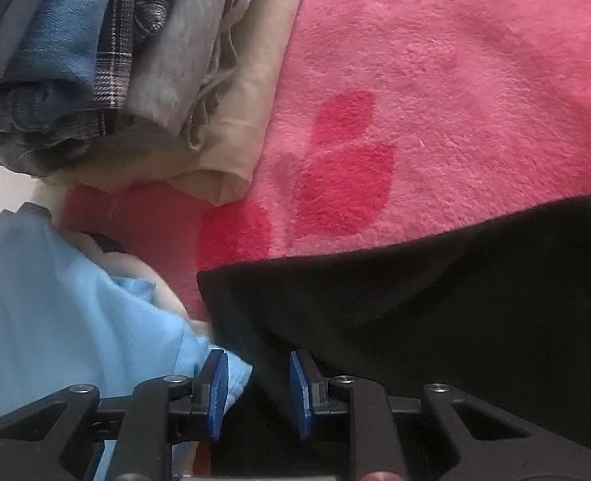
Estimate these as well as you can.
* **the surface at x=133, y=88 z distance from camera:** 154 mm
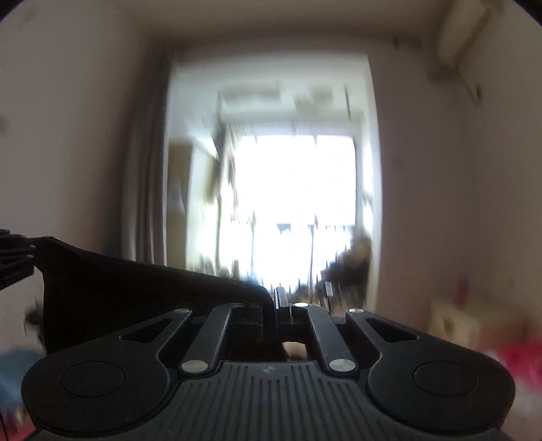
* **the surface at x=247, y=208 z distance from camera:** 2773 mm
